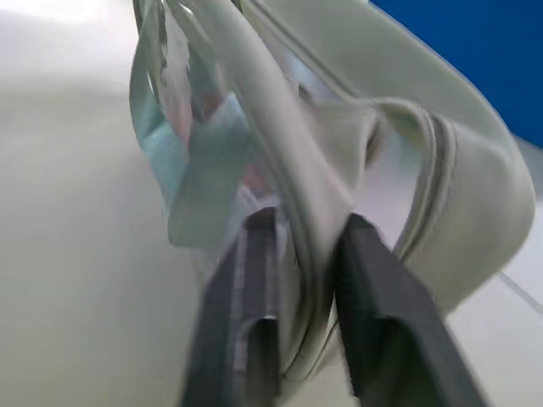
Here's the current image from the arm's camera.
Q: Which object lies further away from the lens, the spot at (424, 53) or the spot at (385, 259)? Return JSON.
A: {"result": "spot at (424, 53)"}
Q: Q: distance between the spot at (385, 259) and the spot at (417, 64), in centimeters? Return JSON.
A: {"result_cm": 7.6}
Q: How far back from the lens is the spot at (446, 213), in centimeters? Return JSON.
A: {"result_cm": 8.6}
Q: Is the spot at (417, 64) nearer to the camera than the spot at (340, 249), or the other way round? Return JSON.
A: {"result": "spot at (340, 249)"}
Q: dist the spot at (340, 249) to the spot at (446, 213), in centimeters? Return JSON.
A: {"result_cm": 3.3}
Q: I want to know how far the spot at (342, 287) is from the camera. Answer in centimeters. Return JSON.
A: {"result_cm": 7.3}
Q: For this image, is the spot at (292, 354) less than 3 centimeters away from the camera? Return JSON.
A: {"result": false}
